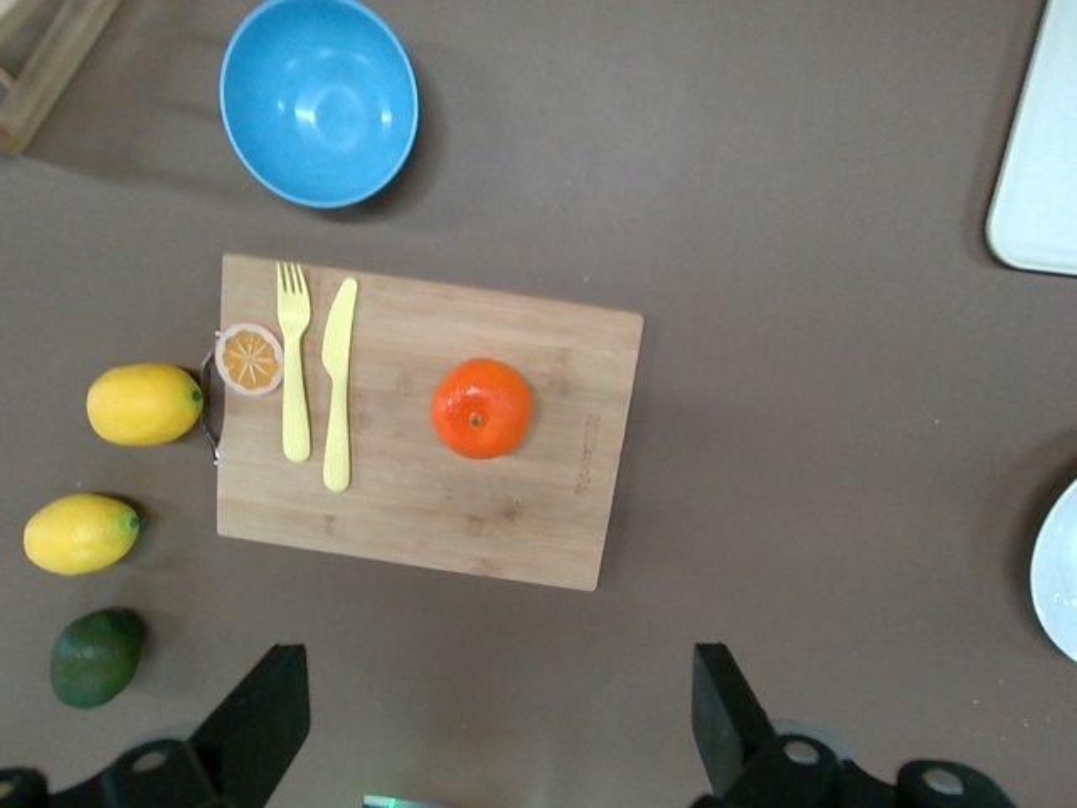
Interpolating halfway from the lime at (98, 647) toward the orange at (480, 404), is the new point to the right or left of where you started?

Right.

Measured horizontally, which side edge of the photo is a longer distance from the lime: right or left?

Right.

